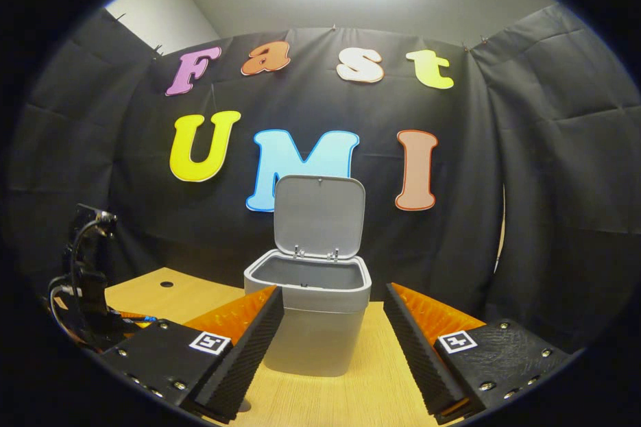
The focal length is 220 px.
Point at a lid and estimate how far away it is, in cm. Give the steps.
Position in the image: (318, 201)
Endpoints: (274, 214), (362, 218)
Size in the image = √((362 − 274)² + (218 − 214)²) = 88 px
Real size ≈ 19.1 cm
Depth = focal length × real size ÷ size in the image = 220 × 19.1 ÷ 88 = 47.8 cm
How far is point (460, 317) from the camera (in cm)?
8.4
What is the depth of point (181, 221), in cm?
68.1
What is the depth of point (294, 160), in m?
0.668
